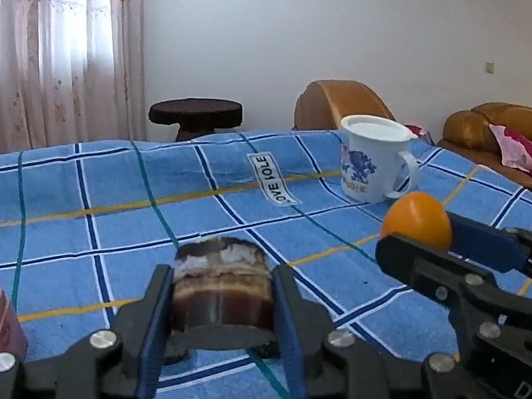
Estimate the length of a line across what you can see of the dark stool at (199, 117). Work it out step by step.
Real size ≈ 56.2 cm
Opposite edges: (153, 122), (242, 114)
Size in the image = √((242 − 153)² + (122 − 114)²) = 89 px
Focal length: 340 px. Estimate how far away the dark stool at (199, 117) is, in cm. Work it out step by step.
Depth = focal length × real size / size in the image = 340 × 56.2 / 89 = 214.7 cm
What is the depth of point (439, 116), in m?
2.295
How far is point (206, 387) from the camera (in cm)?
17.6
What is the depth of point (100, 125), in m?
1.994
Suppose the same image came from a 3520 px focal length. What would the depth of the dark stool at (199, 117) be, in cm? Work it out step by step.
Depth = focal length × real size / size in the image = 3520 × 56.2 / 89 = 2222.7 cm
